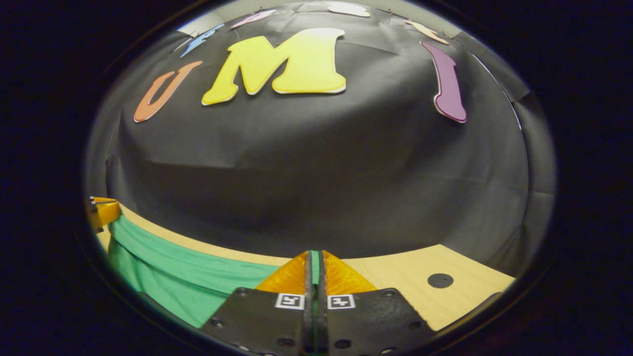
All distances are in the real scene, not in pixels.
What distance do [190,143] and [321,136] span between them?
288 mm

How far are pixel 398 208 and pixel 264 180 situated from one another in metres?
0.261

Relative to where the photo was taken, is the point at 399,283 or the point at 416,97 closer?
the point at 399,283

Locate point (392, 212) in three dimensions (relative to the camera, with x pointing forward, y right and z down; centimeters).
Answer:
(28.1, 14.5, 6.6)

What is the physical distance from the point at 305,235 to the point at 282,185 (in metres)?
0.116

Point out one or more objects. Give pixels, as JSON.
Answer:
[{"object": "shirt", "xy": [183, 282]}]

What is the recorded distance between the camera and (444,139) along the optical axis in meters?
0.254

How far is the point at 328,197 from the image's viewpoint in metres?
0.276

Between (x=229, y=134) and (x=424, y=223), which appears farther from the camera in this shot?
(x=424, y=223)

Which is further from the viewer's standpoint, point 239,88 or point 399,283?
point 239,88

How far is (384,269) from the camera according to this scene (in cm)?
23.9

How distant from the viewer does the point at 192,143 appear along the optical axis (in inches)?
9.90

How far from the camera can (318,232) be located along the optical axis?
0.286 meters

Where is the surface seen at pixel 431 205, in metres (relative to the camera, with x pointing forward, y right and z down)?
(0.278, 0.247, 0.056)

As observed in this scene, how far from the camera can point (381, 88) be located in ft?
0.791

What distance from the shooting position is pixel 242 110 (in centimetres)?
25.3

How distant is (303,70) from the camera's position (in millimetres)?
245

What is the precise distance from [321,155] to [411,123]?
19.6cm
